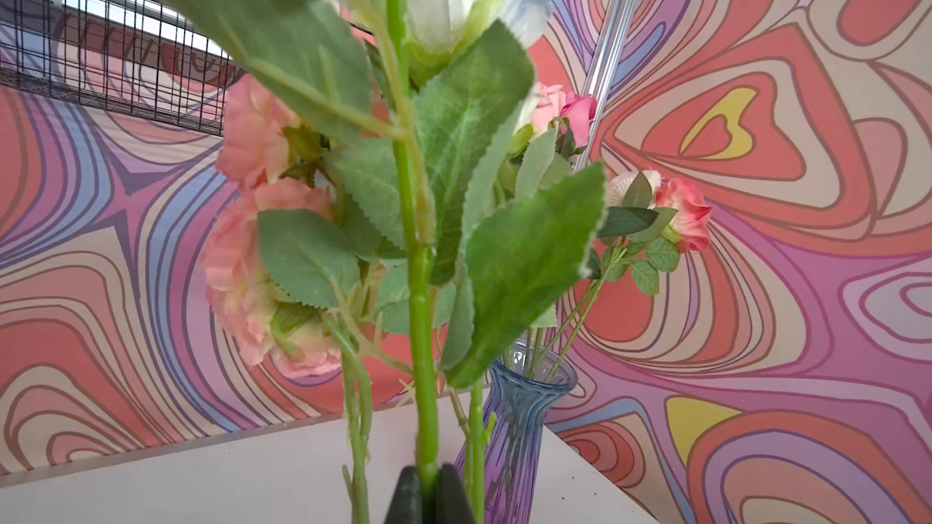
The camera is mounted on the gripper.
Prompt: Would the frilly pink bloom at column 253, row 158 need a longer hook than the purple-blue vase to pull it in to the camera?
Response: No

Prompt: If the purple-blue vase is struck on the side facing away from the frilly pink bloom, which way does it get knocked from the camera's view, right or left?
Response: Left

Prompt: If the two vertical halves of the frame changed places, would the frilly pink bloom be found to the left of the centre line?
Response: No

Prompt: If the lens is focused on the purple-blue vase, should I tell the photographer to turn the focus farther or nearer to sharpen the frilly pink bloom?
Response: Nearer

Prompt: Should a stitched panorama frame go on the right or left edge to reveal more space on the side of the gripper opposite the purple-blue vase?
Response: Left

